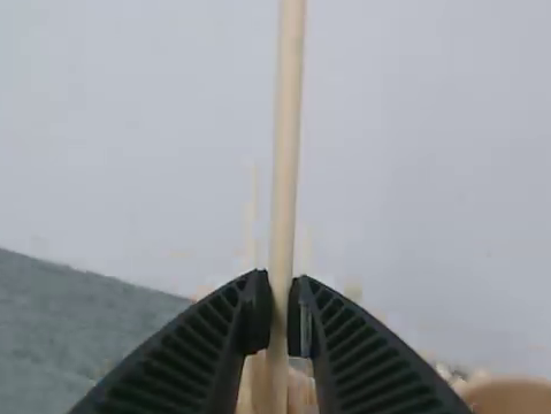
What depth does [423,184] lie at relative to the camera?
1.197ft

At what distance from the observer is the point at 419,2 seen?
314mm

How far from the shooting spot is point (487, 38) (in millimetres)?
314

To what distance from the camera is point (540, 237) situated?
14.35 inches

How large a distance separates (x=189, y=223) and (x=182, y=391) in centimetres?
33.6

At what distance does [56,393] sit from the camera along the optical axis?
341 millimetres

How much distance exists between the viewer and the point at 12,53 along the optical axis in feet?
1.265

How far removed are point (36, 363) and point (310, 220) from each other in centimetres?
20.7

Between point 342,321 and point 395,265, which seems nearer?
point 342,321

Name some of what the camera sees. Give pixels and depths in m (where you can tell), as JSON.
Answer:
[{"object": "clamped chopstick", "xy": [288, 79]}, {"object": "pale shapes", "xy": [253, 213], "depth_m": 0.405}]

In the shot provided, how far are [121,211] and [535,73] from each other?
32.2 centimetres

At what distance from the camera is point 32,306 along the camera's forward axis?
1.306 feet

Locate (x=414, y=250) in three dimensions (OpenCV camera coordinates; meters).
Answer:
(0.106, 0.033, 0.390)

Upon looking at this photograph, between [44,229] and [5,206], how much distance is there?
36 mm

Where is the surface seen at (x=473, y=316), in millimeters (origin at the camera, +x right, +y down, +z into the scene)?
(157, 88, 406)

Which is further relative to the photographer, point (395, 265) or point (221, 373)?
point (395, 265)

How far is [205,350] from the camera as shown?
100mm

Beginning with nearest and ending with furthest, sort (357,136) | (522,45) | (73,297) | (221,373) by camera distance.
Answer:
(221,373)
(522,45)
(357,136)
(73,297)
